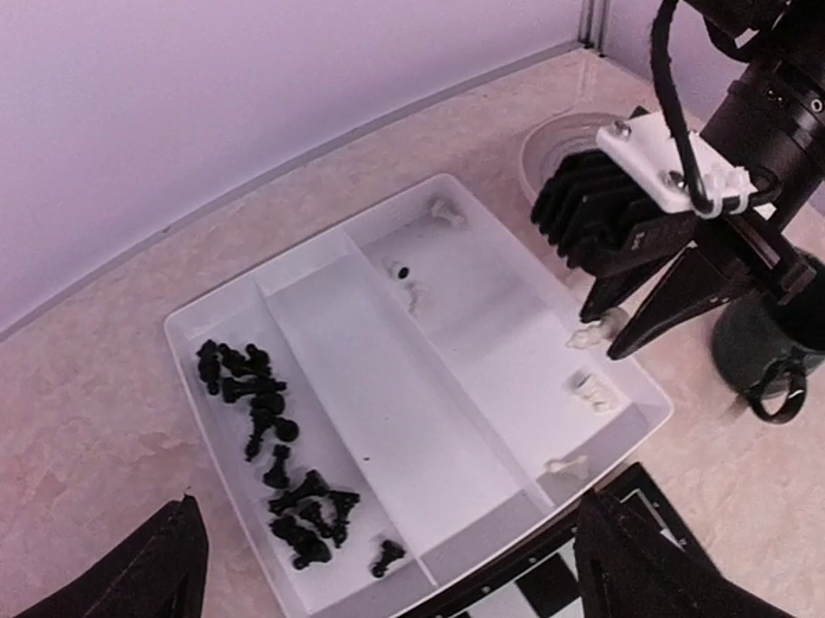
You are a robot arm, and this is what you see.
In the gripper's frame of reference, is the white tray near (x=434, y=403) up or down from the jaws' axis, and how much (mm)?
Down 129 mm.
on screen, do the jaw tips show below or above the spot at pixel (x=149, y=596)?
Above.
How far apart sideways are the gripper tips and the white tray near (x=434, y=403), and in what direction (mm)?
Right 35 mm.
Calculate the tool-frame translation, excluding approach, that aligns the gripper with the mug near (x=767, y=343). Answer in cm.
Right 24.8 cm and down 5.5 cm.
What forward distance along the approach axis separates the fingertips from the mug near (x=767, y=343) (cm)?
14.2 cm.
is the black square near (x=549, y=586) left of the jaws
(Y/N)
N.
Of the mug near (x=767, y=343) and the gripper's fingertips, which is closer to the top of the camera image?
The mug near (x=767, y=343).
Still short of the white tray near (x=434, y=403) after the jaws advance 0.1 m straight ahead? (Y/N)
Y.
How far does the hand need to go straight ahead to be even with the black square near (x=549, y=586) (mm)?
72 mm.
